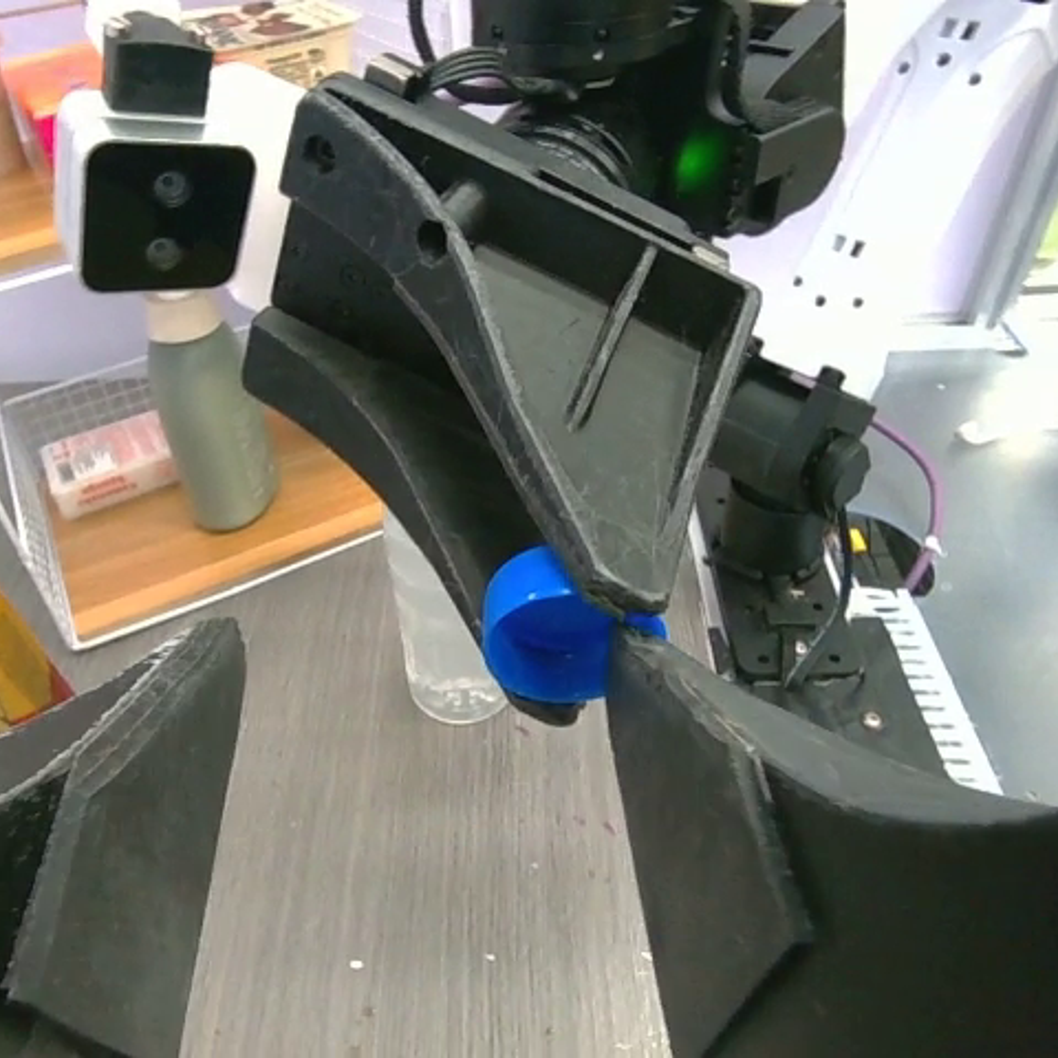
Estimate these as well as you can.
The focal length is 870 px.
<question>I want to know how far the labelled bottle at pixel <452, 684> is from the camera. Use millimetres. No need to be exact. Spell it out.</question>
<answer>four hundred seventy millimetres</answer>
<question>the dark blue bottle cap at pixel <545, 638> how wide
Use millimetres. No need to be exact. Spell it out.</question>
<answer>twenty-one millimetres</answer>
